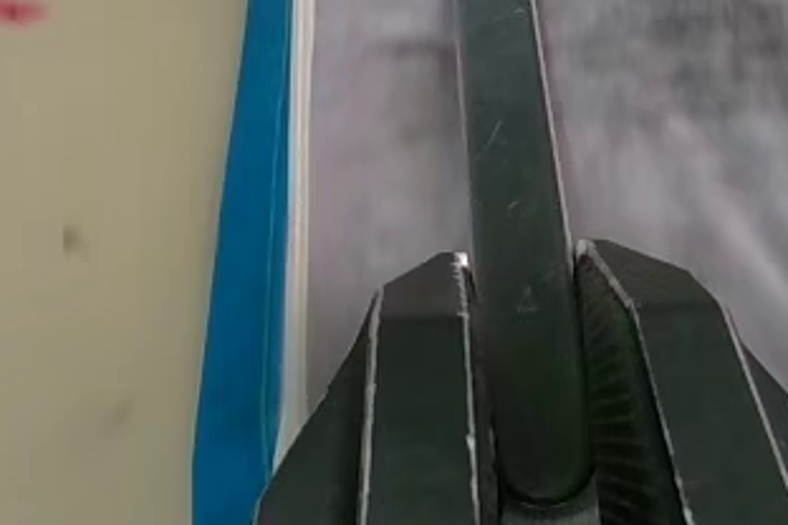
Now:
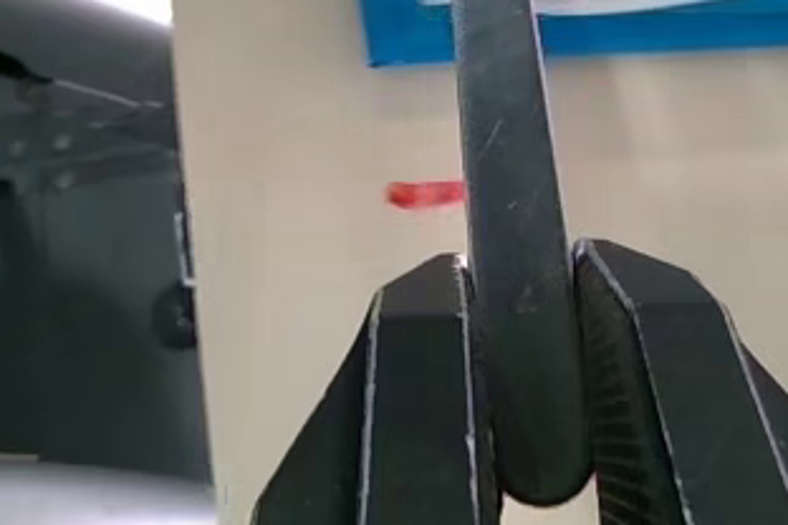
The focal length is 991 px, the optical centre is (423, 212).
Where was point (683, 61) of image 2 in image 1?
out of view
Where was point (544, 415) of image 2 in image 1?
on the gripper
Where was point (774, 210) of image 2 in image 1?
out of view
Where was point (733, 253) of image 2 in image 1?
out of view
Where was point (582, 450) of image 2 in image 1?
on the gripper
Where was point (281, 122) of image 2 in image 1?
out of view
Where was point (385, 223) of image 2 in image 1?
out of view
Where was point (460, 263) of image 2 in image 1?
on the gripper
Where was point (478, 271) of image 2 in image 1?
on the gripper
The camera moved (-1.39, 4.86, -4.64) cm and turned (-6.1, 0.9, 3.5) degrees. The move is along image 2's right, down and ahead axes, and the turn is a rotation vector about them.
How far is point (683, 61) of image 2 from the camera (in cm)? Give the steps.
Match in image 1: out of view, so can't triangulate
Depth ≈ 14.7 cm
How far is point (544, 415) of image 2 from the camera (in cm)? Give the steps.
Match in image 1: it moves with the camera, so can't triangulate
Depth ≈ 8.4 cm
